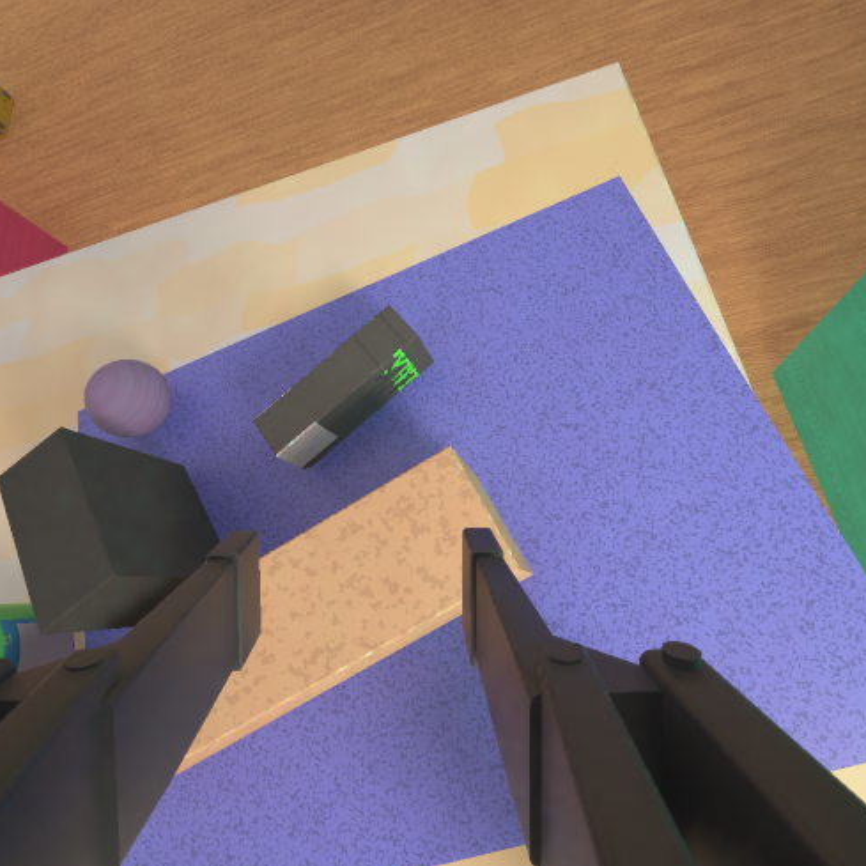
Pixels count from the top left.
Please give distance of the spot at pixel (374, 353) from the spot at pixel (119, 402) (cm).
14

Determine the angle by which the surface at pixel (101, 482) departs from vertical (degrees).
0

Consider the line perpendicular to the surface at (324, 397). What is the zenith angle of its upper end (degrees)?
1

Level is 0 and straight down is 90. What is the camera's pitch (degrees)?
69

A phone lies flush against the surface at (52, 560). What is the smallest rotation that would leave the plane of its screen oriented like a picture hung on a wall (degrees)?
90

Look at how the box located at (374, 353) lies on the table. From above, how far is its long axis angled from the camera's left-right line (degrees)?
38

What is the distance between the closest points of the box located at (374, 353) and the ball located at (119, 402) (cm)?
7

